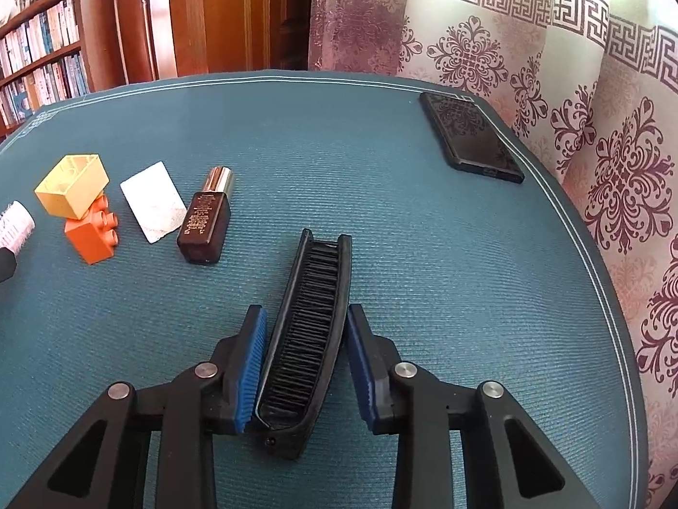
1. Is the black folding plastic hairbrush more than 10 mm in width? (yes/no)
Yes.
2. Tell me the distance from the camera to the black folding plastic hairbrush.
The z-distance from the camera to the black folding plastic hairbrush is 110 mm.
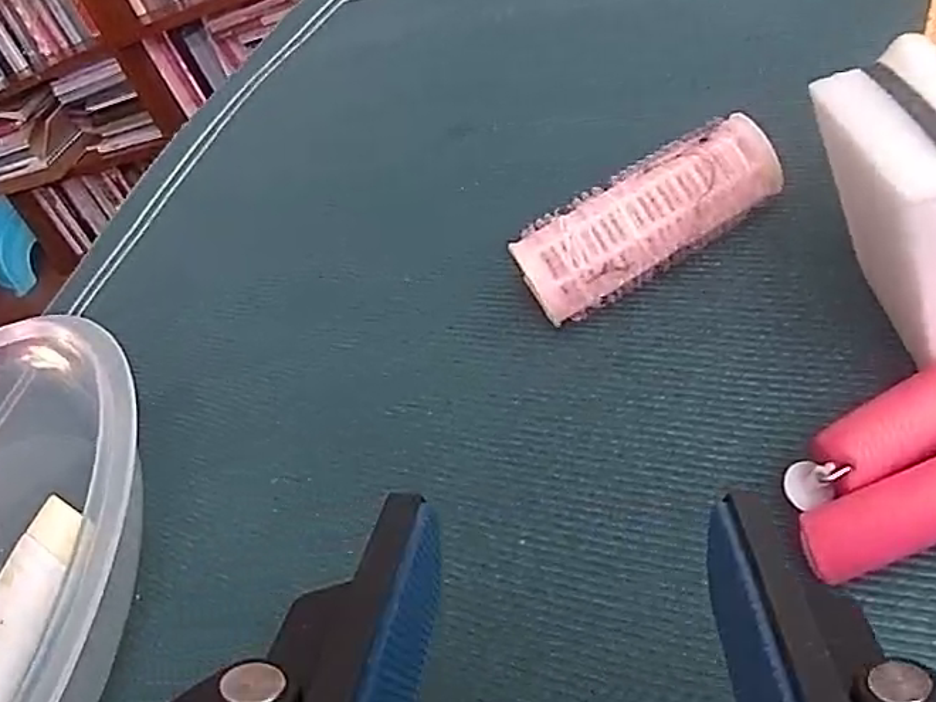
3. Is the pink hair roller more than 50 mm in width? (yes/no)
No.
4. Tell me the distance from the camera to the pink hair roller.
The z-distance from the camera to the pink hair roller is 201 mm.
